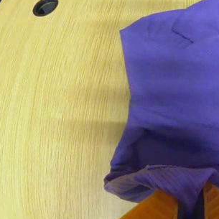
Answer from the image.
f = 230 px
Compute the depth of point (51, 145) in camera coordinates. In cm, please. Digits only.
36.7
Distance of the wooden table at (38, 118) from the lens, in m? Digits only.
0.385
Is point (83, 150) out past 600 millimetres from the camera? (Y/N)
N
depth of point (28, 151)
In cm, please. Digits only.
37.4
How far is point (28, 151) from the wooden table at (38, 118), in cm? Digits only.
6.4
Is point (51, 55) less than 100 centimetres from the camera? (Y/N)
Y
